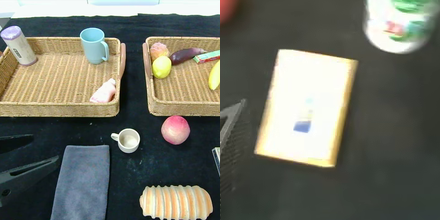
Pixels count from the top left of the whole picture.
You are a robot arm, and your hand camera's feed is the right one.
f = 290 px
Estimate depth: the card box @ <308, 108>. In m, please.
0.251 meters
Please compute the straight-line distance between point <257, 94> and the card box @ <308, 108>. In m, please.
0.055 meters
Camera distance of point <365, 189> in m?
0.244 meters
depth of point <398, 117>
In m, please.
0.255 meters
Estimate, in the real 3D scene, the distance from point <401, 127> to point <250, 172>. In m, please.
0.139 meters
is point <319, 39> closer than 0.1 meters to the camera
nope
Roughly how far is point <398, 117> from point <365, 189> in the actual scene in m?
0.068 meters
